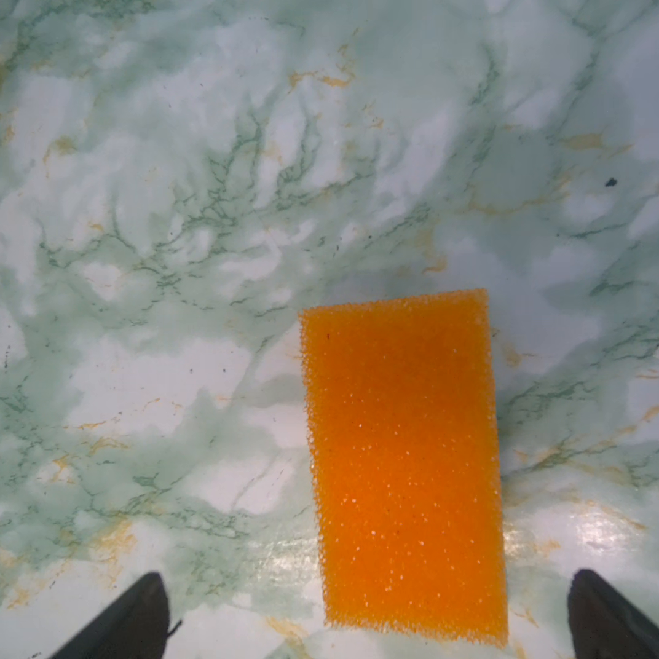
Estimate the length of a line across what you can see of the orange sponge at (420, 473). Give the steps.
Actual size ≈ 6.8 cm
Opposite edges: (313, 482), (498, 467)
Apparent size = √((498 - 313)² + (482 - 467)²) = 186 px
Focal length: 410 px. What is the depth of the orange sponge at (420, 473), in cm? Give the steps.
Distance from the camera = focal length × actual size / apparent size = 410 × 6.8 / 186 = 15.0 cm
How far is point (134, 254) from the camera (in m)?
0.20
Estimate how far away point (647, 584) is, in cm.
14.4
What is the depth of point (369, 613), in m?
0.15
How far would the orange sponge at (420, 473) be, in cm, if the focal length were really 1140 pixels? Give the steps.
Distance from the camera = focal length × actual size / apparent size = 1140 × 6.8 / 186 = 41.7 cm
